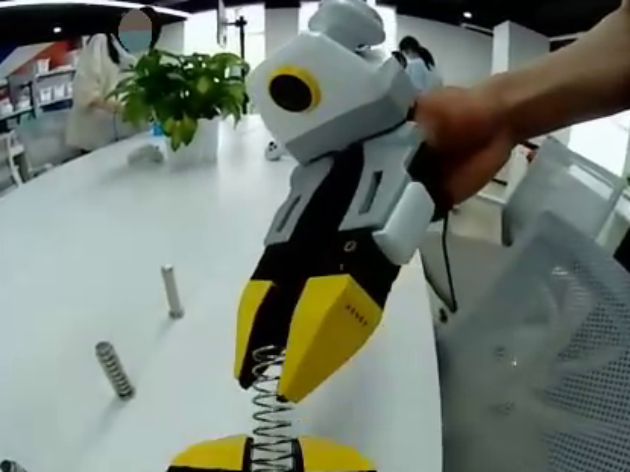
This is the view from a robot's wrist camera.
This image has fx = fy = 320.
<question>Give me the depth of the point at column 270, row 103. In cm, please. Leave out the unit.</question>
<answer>15.8</answer>
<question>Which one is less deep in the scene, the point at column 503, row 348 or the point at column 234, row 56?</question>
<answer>point at column 503, row 348</answer>
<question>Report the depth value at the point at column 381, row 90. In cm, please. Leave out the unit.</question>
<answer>13.5</answer>
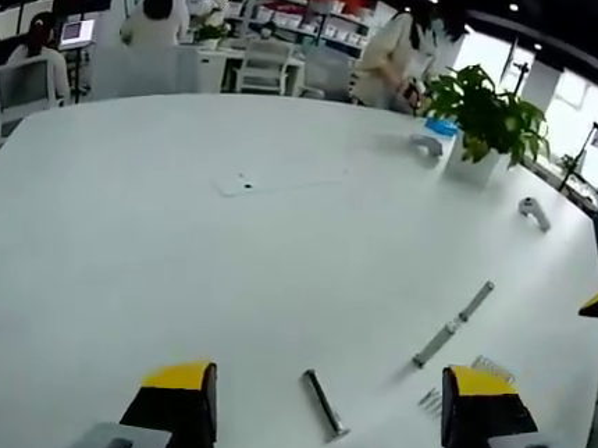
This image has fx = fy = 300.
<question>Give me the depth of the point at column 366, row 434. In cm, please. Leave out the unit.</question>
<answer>17.6</answer>
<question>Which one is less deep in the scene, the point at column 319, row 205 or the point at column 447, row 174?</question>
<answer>point at column 319, row 205</answer>
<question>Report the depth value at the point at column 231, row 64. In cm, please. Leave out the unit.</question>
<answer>263.3</answer>
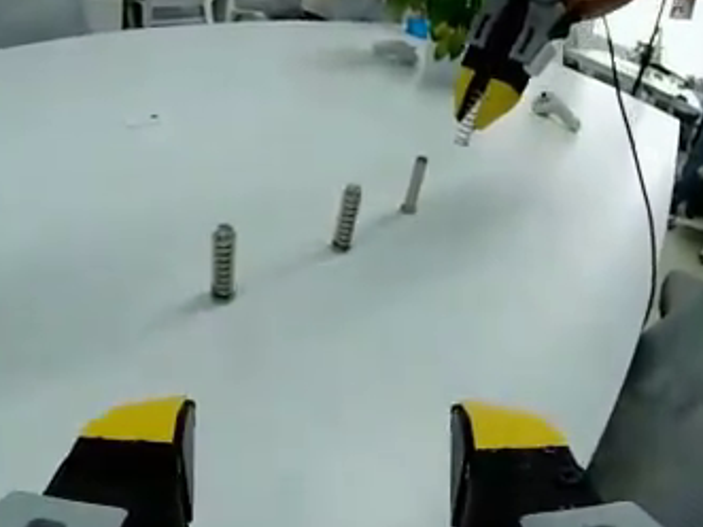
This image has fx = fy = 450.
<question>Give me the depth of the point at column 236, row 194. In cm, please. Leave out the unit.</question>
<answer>41.4</answer>
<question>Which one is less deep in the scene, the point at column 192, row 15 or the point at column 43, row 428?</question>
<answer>point at column 43, row 428</answer>
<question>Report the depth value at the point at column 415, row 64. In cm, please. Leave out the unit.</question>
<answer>100.8</answer>
